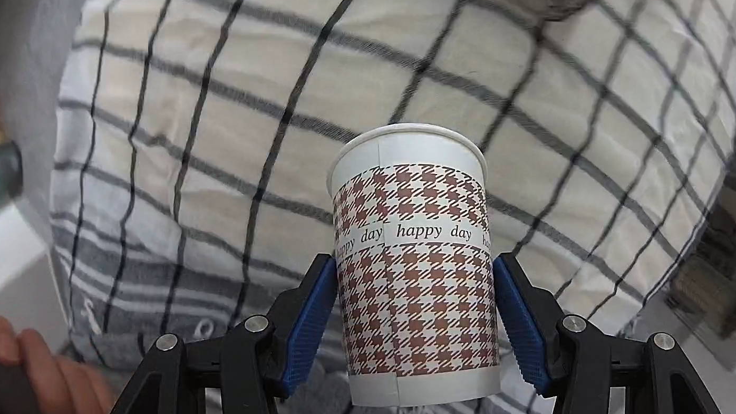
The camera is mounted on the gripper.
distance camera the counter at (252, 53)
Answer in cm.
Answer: Around 16.4 cm.
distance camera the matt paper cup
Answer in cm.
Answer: Around 9.4 cm.
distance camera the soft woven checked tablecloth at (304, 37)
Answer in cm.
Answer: Around 16.4 cm.
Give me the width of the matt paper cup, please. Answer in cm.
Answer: Around 5.3 cm.
